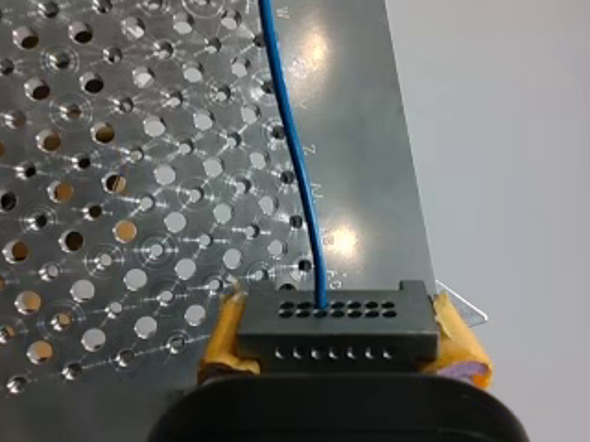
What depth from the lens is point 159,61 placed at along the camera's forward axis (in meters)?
0.235

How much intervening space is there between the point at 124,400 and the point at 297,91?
0.150 metres

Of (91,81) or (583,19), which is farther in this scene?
(583,19)

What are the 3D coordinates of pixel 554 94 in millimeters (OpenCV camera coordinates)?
(461, -225, 972)

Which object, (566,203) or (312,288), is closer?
(312,288)

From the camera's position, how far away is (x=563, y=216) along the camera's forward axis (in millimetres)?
975

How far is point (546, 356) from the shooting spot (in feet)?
3.162

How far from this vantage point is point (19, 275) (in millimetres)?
221

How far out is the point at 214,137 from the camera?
23.9 cm

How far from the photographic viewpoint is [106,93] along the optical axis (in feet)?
0.754

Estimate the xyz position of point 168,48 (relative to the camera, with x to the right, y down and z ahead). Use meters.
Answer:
(-0.052, -0.071, 0.237)

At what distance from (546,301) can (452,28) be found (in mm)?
502

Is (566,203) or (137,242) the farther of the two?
(566,203)

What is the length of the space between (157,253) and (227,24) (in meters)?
0.101

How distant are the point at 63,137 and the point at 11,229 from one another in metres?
0.041

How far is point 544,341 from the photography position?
963mm

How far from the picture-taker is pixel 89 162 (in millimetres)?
228
